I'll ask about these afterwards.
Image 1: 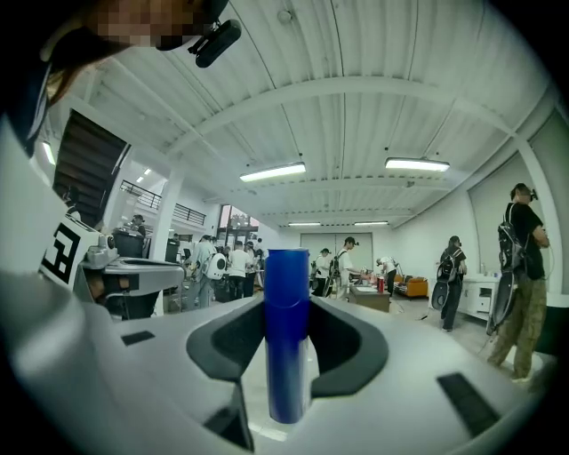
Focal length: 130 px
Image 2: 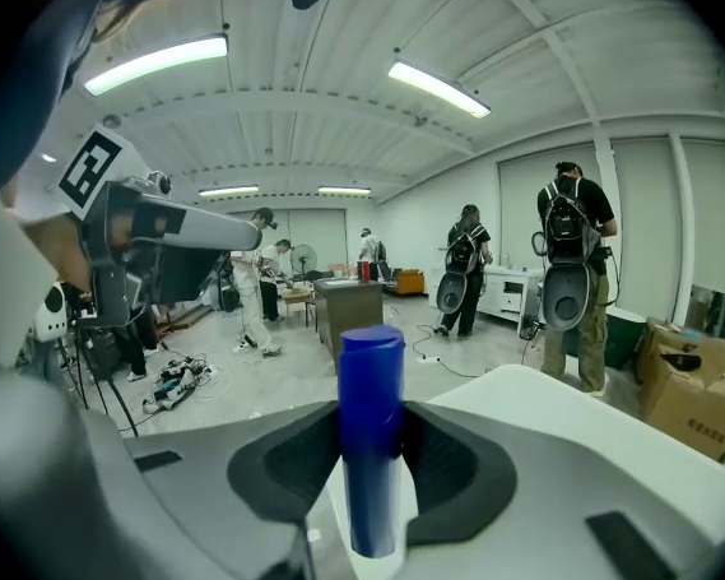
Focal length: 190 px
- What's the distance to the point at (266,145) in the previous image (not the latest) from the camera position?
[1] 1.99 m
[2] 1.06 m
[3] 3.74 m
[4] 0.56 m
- 1
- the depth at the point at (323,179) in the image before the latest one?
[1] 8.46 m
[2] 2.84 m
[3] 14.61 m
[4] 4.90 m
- 2
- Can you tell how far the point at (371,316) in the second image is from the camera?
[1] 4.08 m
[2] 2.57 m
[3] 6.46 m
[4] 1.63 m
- 4
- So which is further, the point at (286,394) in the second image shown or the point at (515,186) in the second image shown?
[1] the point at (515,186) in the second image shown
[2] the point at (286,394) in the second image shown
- 1
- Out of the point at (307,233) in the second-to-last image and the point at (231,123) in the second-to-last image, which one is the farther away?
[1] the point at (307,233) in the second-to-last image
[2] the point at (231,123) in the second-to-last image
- 1
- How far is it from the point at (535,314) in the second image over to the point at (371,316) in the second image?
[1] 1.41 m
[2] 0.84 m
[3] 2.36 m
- 3
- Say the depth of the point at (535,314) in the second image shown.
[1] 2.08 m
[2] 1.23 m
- 1
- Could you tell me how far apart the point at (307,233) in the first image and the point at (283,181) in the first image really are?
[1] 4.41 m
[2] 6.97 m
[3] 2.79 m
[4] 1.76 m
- 3
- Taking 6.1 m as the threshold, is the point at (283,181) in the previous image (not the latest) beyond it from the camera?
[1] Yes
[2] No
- 2
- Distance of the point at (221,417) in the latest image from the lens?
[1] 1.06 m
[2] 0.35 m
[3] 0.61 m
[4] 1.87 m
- 1
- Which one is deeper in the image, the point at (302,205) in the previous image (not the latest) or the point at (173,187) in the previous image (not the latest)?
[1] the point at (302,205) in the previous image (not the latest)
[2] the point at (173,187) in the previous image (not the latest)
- 1
